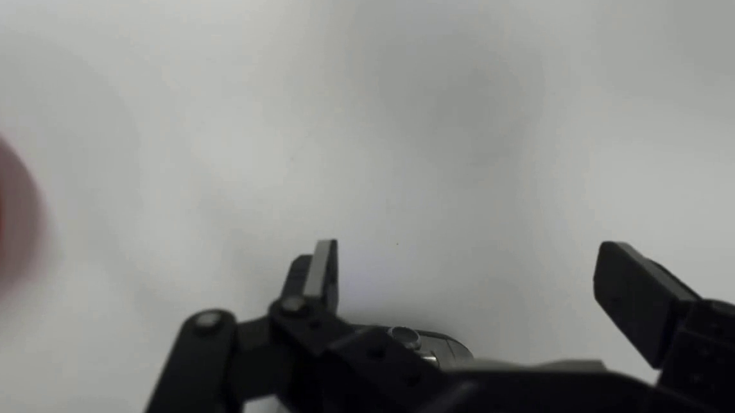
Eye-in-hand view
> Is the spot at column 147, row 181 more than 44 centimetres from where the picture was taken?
No.
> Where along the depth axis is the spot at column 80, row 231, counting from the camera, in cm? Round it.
34
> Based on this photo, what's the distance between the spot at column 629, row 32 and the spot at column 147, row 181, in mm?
375
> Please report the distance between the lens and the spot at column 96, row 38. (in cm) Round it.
32
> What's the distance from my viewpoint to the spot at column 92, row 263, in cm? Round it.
35
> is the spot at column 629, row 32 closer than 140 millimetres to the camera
No.
